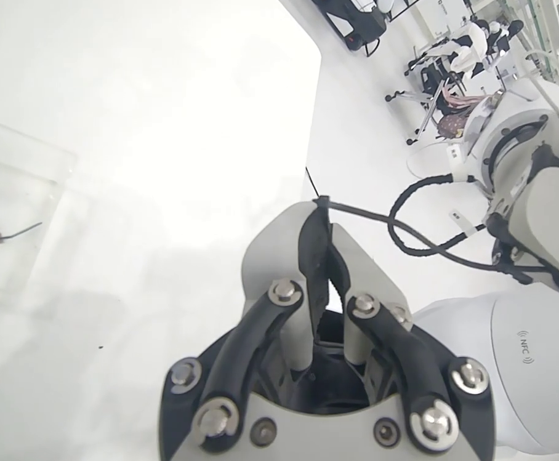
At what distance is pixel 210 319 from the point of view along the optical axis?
27.6cm

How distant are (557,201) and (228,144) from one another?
0.322 meters

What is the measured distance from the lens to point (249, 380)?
2.92 inches

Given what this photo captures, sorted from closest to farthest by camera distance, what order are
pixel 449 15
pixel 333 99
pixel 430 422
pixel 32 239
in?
pixel 430 422 → pixel 32 239 → pixel 333 99 → pixel 449 15

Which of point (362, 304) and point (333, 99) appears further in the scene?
point (333, 99)

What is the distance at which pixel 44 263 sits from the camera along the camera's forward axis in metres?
0.213

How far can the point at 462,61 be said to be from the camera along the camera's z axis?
3.005 metres

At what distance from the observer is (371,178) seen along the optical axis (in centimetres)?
208.4

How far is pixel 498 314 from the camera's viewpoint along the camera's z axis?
0.355 metres

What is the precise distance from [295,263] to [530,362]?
0.372 metres

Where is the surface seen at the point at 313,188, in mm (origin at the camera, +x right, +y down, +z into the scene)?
(185, -228, 1568)

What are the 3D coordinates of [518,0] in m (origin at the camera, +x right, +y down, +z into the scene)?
(3.909, -3.861, 4.032)

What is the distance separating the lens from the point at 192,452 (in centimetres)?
6.5

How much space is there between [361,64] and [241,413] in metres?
3.032

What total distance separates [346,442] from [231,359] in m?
0.033

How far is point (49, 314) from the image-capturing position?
20.6 centimetres

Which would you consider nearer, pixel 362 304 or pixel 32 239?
pixel 362 304
